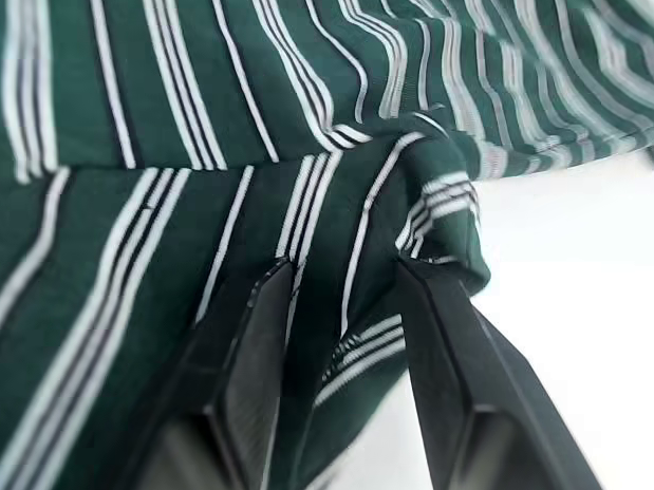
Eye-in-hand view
From where this photo was taken, how far away is the spot at (469, 221), in inches? A rough figure will do.
=> 4 inches
For the spot at (438, 77) and the spot at (77, 174), which is farther from the camera?
=> the spot at (438, 77)
What's the range from the camera to the spot at (247, 40), in inches? A rough figure will do.
=> 5 inches
What's nearer the camera in this picture, the spot at (375, 56) or the spot at (171, 69)?
=> the spot at (171, 69)
Given 3 inches, is the spot at (353, 433) nearer the camera than that?
=> no
